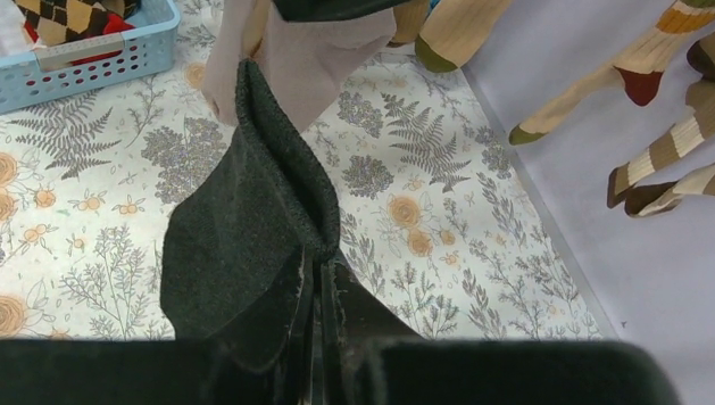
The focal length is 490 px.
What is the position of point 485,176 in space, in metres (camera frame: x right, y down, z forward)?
(0.164, -0.033, 0.646)

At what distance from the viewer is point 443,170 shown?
62.8cm

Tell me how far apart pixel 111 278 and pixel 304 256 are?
384mm

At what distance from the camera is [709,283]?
1.671 feet

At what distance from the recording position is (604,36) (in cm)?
55.3

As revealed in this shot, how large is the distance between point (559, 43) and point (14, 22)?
0.623 meters

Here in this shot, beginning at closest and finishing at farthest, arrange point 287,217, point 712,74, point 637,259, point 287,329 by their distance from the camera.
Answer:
point 287,329 < point 287,217 < point 712,74 < point 637,259

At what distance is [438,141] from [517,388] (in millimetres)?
626

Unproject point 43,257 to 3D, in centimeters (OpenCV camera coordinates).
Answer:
(-28.9, 5.1, 43.0)

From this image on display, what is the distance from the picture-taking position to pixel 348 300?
0.322 ft

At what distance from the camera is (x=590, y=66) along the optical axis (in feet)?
1.886

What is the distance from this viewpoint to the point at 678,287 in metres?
0.538

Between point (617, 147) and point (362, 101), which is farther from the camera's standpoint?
point (362, 101)

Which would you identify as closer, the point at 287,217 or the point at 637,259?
the point at 287,217

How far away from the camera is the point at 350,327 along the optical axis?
85 millimetres

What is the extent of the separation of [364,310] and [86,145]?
493mm

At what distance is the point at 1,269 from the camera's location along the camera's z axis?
414 millimetres

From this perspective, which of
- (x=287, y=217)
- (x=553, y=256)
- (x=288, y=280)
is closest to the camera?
(x=288, y=280)

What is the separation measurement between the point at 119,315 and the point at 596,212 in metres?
0.536

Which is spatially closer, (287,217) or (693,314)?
(287,217)

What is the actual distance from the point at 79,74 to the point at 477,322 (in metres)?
0.496

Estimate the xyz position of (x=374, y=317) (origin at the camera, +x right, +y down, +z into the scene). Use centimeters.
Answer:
(0.3, 2.1, 9.0)

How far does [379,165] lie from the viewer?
0.599 m
